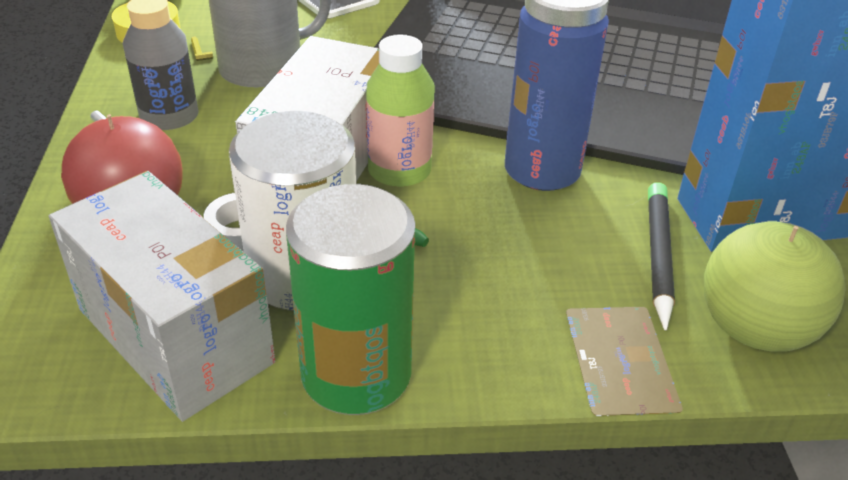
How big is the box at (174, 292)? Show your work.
Actual size: about 14.3 cm
Edge pixels: (88, 198), (251, 376)
Apparent size = sqrt((251 - 88)^2 + (376 - 198)^2) = 241 px
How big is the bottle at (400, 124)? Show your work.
Actual size: about 11.2 cm
Edge pixels: (400, 35), (400, 185)
Apparent size = 185 - 35 = 150 px
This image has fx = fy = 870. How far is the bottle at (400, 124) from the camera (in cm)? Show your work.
Depth = focal length * actual size / apparent size = 870 * 11.2 / 150 = 65.0 cm
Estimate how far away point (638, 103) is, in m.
0.74
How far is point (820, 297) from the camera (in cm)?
50.0
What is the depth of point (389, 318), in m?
0.46
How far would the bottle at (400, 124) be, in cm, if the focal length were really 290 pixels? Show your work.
Depth = focal length * actual size / apparent size = 290 * 11.2 / 150 = 21.7 cm
